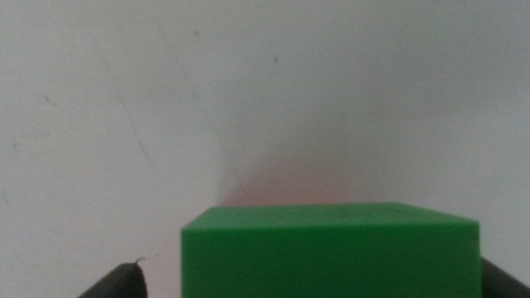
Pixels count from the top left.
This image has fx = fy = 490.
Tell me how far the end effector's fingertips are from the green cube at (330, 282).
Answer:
3.1 centimeters
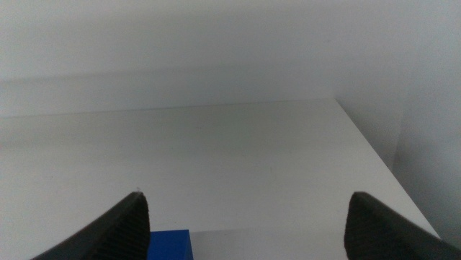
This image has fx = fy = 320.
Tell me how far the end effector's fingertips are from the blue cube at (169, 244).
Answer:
17.7 centimeters
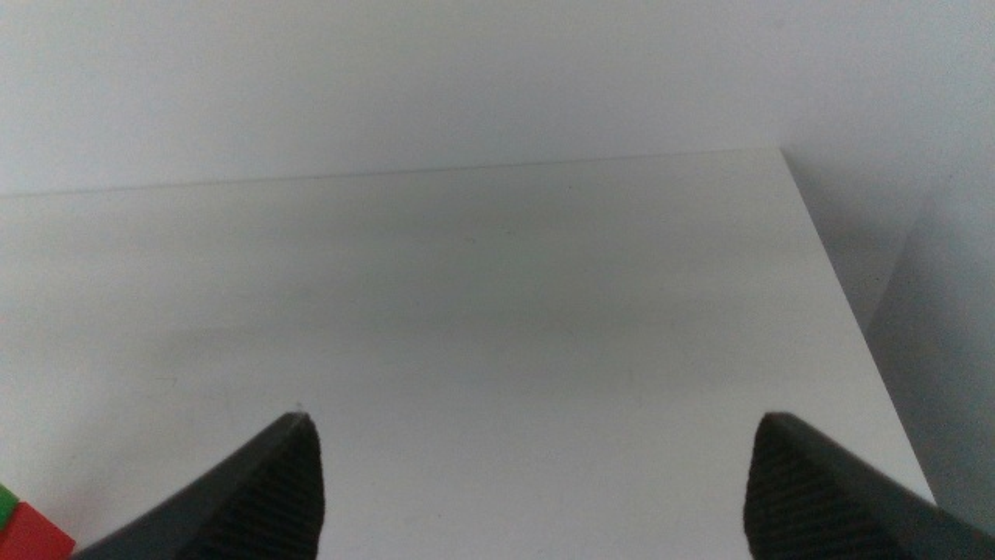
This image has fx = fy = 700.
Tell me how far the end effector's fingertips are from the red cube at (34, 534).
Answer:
35.1 centimeters
